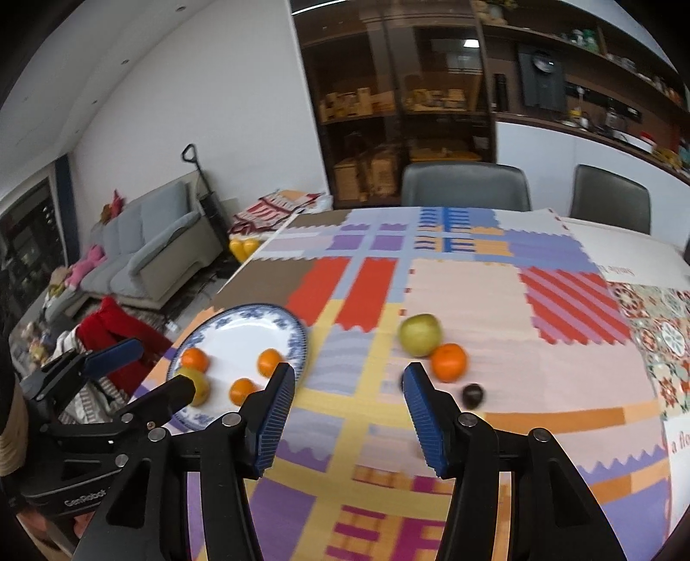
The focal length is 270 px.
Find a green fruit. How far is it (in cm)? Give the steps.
Position in the image: (420, 334)
Edges: (400, 342), (441, 328)
Size in the image = sqrt((441 - 400)^2 + (342 - 328)^2) = 43 px
Physical size ≈ 4.8 cm
Depth = focal length * physical size / size in the image = 270 * 4.8 / 43 = 30.1 cm
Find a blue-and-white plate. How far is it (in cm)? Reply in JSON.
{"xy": [236, 335], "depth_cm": 37.2}
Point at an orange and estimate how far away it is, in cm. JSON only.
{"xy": [449, 359], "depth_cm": 25.2}
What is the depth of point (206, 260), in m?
2.020
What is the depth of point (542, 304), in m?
0.321
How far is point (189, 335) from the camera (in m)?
0.374
